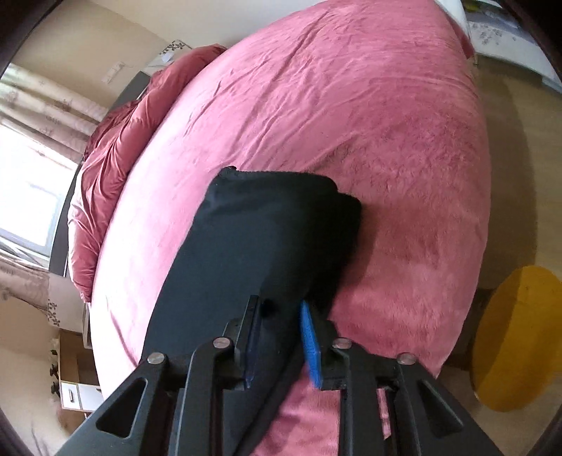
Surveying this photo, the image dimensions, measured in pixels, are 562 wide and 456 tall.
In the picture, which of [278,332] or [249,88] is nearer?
[278,332]

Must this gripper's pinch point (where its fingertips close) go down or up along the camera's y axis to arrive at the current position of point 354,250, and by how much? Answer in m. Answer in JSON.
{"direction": "up", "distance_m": 0.033}

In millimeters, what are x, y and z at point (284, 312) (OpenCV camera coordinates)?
(3, 38, 118)

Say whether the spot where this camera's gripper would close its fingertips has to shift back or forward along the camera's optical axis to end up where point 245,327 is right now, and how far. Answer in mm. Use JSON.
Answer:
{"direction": "back", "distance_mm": 39}

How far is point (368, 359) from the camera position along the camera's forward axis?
0.07 meters

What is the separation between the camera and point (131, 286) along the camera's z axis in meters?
0.34

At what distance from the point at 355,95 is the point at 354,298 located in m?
0.19

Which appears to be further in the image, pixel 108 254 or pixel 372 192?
pixel 108 254

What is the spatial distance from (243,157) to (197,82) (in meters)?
0.78

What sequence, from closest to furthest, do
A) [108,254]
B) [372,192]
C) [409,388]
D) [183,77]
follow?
[409,388], [372,192], [108,254], [183,77]

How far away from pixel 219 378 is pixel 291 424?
0.11 meters

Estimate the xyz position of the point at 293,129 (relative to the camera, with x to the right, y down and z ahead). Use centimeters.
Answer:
(1.5, -11.9, 20.1)

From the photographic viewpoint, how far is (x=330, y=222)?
12.7cm

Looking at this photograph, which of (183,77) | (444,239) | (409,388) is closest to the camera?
(409,388)

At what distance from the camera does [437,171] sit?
11.2 centimetres

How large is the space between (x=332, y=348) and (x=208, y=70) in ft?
3.33

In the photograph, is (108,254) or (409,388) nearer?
(409,388)

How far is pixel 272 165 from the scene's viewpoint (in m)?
0.20

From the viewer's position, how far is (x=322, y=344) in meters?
0.08

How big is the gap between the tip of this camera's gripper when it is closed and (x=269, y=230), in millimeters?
46

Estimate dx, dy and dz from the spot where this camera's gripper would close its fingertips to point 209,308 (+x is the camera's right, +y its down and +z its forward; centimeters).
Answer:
(-5.2, 1.1, 2.2)

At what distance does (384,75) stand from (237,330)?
26.4 centimetres

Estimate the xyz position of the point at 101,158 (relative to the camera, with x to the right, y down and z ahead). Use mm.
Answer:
(-1019, -498, 863)

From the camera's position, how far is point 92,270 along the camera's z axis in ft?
2.72

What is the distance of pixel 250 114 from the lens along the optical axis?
26.4cm

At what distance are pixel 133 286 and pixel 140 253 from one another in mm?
64

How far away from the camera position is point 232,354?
7.5 cm
